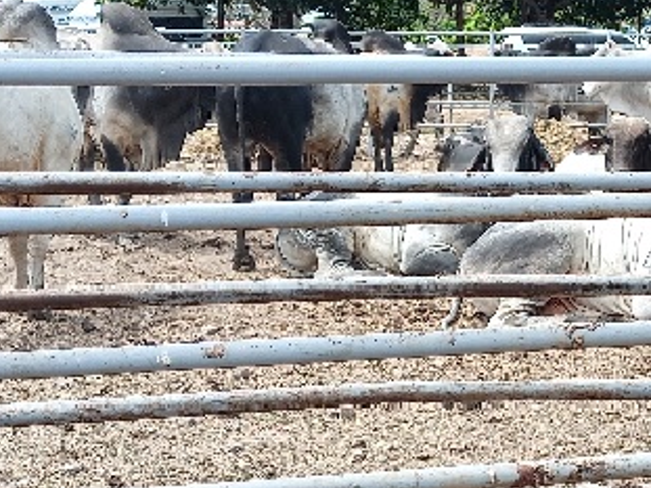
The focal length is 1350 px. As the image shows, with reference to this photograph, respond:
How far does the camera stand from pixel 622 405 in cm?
613

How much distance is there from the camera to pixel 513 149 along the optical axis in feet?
35.2

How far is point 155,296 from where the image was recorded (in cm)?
315

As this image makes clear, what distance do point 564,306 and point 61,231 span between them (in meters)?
5.30

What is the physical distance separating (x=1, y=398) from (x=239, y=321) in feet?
6.45

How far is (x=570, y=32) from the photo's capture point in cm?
1920

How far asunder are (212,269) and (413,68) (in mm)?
7996

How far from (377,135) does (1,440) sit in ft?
35.9

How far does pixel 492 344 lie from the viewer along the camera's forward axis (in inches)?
112

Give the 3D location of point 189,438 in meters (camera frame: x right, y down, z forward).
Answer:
(-0.55, 0.79, 5.51)

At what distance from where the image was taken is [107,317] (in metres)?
8.59

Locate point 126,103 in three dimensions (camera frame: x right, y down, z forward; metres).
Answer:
(-1.78, -1.26, 12.34)

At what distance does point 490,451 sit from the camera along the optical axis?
17.6 feet

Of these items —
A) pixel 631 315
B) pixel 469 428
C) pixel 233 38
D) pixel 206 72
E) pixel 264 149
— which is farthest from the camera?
pixel 233 38

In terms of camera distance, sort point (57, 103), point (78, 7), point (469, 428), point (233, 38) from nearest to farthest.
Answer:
point (469, 428) → point (57, 103) → point (233, 38) → point (78, 7)

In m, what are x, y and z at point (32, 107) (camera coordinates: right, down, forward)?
(-1.84, -0.85, 8.69)

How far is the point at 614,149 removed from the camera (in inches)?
329

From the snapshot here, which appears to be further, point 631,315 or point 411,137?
point 411,137

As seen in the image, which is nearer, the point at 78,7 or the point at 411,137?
the point at 411,137

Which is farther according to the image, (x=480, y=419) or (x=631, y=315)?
(x=631, y=315)

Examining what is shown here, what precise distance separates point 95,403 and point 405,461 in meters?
2.26

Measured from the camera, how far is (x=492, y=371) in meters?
6.93

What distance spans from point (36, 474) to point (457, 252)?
15.4ft
